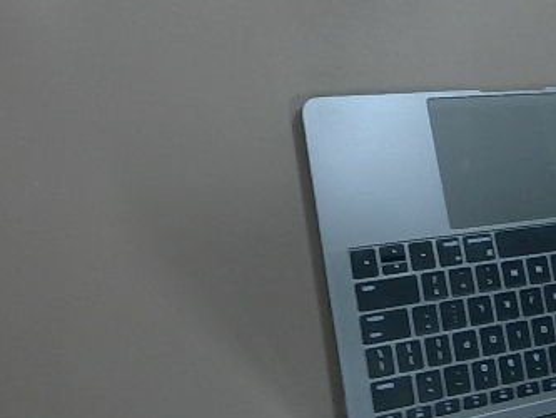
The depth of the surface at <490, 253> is 47.4 centimetres.
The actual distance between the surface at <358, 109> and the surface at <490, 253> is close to 12.0 centimetres.
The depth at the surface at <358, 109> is 46.6 centimetres.
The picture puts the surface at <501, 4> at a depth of 52.8 centimetres.
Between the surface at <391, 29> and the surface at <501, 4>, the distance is 9.3 centimetres.
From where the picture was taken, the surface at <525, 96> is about 50.7 centimetres away.
